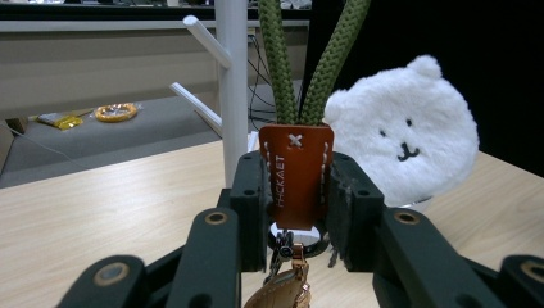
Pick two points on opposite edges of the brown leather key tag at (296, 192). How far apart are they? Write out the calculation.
Real size ≈ 3.7 cm
Edges: (296, 126), (296, 229)
Size in the image = 229 - 126 = 103 px
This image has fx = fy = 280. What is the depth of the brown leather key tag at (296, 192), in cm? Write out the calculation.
Depth = focal length * real size / size in the image = 280 * 3.7 / 103 = 10.1 cm
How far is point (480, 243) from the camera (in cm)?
30.8
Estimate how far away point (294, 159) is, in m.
0.10
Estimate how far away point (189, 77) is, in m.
1.58
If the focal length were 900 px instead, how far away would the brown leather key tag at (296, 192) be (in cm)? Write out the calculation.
Depth = focal length * real size / size in the image = 900 * 3.7 / 103 = 32.3 cm
